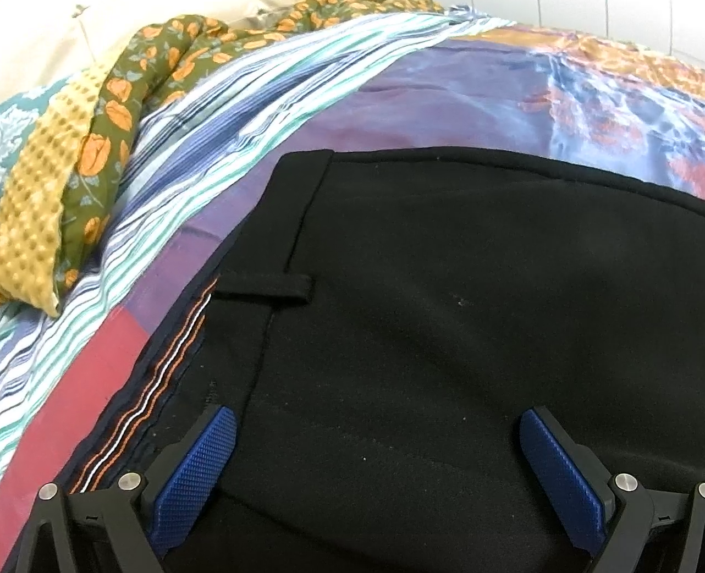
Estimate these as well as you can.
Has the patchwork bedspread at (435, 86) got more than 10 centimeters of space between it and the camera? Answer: yes
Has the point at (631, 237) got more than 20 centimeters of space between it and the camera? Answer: no
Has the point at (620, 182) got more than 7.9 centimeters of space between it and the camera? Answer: yes
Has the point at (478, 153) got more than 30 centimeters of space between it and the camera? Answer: no
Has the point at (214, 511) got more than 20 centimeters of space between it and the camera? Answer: no
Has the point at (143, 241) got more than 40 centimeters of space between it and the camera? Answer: no
